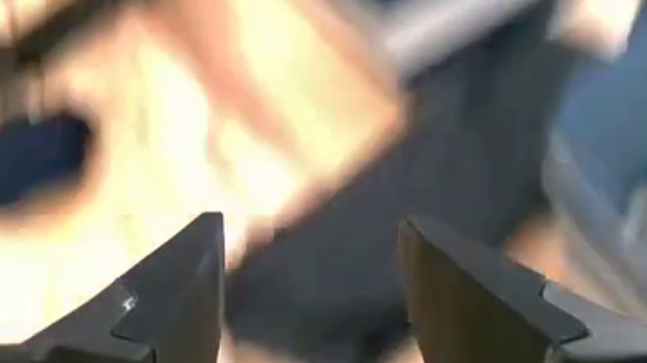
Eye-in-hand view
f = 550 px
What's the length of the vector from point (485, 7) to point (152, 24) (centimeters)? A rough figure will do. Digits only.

39

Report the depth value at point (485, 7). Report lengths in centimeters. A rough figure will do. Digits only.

38

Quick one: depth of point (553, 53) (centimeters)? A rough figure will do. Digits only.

41

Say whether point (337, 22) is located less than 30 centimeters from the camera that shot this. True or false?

false

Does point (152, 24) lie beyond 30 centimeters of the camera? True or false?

true

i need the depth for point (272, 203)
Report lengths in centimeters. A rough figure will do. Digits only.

48

